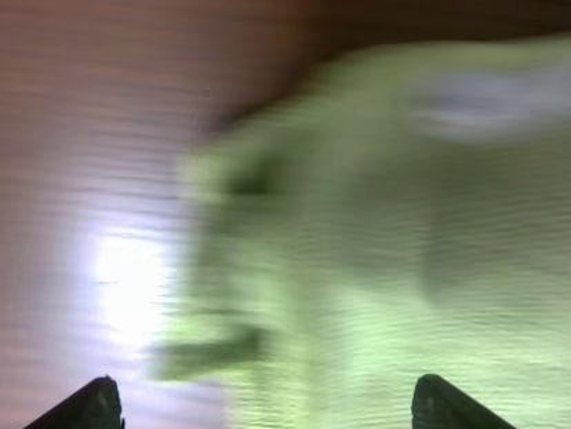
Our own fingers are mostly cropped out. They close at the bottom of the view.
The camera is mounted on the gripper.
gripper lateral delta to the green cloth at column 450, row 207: 6 cm right
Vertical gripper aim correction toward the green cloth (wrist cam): up
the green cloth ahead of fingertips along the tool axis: 6 cm
